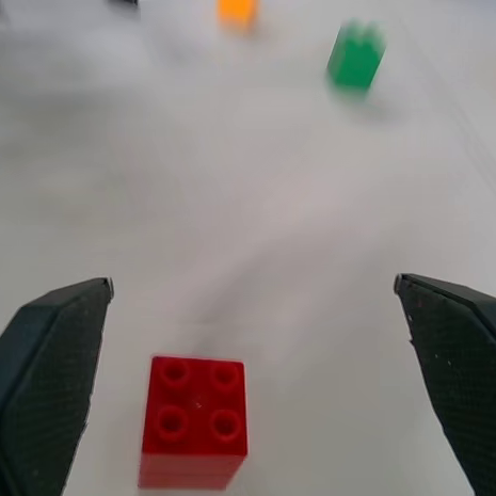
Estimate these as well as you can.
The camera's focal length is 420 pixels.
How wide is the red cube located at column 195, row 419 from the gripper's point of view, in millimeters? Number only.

31

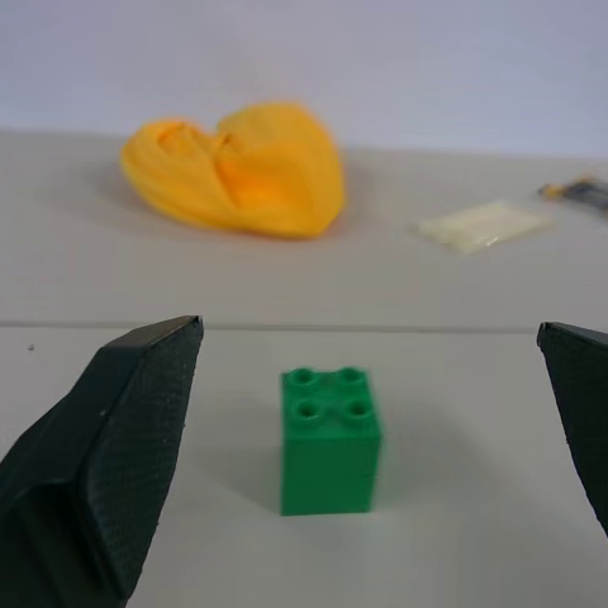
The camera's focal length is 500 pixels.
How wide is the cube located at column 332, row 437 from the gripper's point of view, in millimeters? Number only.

30

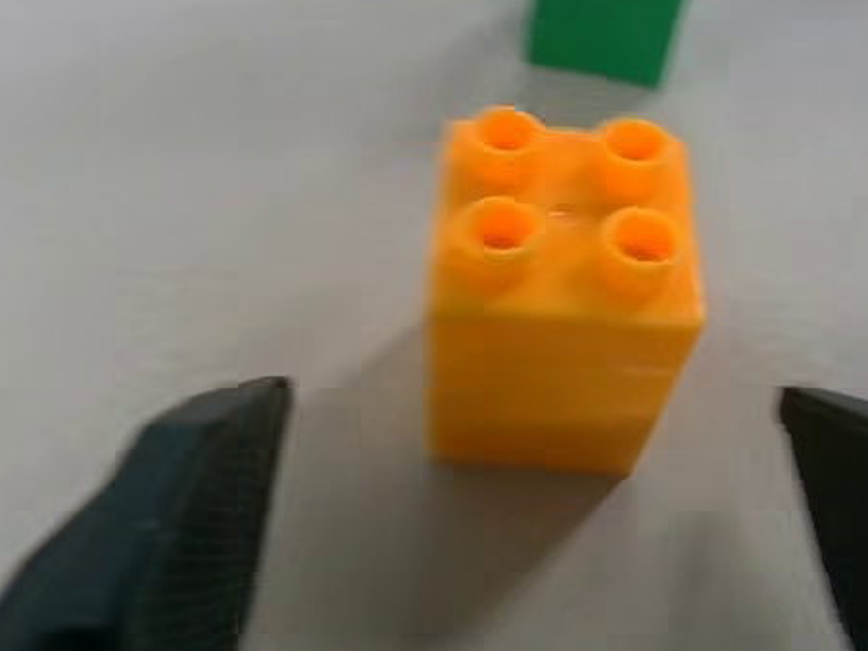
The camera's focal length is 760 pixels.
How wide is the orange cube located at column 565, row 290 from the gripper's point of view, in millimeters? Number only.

31

